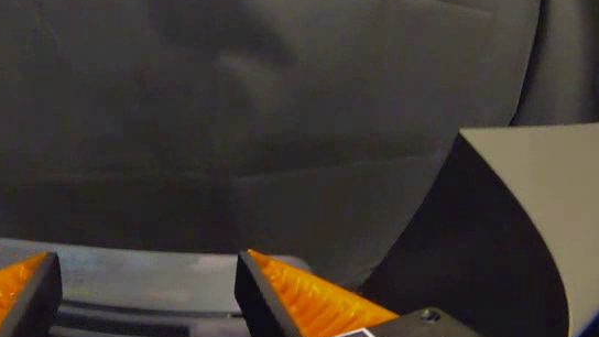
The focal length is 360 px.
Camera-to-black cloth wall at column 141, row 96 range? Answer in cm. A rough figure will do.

That's 53cm.

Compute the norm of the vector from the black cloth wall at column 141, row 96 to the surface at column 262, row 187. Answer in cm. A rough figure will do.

I get 32cm.

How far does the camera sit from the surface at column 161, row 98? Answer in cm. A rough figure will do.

Around 54cm.

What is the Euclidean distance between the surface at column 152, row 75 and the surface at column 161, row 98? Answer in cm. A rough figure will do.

The distance is about 5cm.

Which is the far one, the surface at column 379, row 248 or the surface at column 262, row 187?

The surface at column 379, row 248 sits farther back.

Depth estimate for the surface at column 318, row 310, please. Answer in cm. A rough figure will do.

Depth: 12cm.

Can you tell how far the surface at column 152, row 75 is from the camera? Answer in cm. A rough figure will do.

Roughly 51cm.

